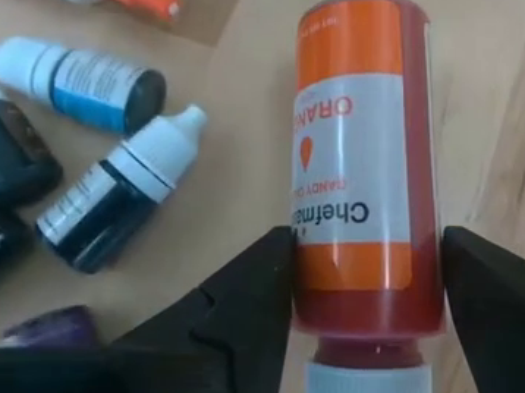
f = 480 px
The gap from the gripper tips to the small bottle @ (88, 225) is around 0.065 m.
